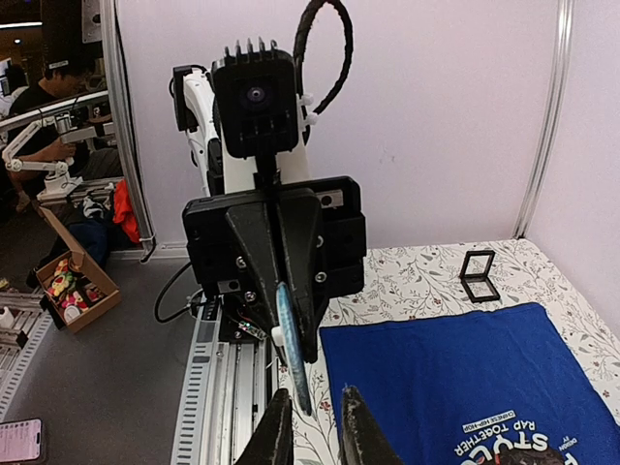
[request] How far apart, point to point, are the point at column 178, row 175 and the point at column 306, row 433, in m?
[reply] I'd say 0.573 m.
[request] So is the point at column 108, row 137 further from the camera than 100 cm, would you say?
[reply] No
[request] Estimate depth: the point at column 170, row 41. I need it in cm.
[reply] About 53.6 cm from the camera.
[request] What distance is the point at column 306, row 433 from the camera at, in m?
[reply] Roughly 0.390 m.
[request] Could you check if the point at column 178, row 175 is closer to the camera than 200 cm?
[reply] Yes
